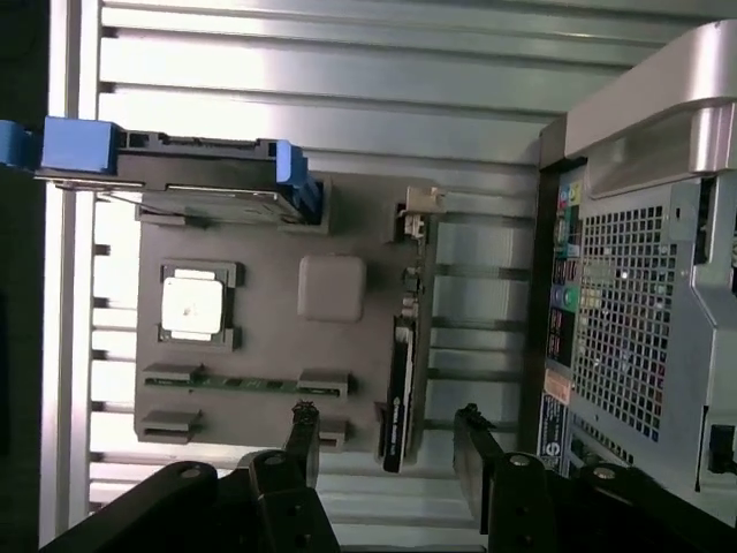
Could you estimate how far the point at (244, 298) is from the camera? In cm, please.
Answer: 33.2
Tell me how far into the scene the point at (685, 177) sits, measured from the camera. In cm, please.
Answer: 19.8
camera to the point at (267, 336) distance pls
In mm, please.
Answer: 335
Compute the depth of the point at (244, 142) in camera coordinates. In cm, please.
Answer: 18.5
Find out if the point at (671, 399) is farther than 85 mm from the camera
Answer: Yes.
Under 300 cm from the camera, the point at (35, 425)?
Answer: Yes.
